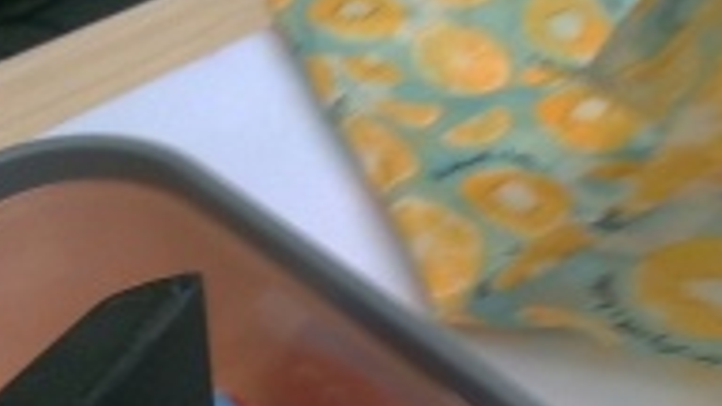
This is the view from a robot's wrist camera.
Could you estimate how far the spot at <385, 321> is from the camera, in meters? About 0.171 m
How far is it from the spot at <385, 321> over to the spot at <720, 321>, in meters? About 0.107 m
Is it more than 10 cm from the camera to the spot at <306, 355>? Yes
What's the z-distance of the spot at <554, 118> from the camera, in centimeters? About 35.6 cm
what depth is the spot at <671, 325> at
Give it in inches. About 9.0 in
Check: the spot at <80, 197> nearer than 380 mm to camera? Yes
